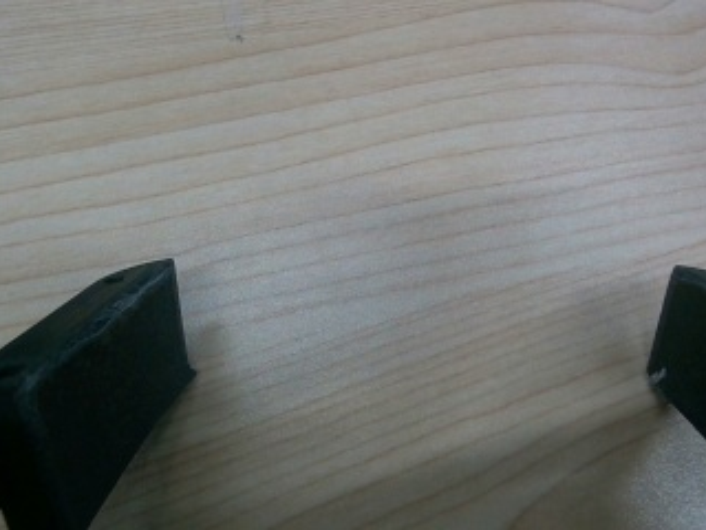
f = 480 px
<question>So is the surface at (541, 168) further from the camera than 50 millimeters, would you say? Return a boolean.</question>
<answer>True</answer>
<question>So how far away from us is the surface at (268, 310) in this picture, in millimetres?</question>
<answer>100 millimeters.</answer>
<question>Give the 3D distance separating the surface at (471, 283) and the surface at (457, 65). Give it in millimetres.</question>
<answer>63 millimeters.</answer>
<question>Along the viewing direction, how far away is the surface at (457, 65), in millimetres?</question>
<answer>126 millimeters.</answer>
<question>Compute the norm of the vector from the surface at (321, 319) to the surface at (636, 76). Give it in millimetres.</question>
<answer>105 millimeters.</answer>
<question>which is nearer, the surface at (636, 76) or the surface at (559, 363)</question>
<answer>The surface at (559, 363).</answer>
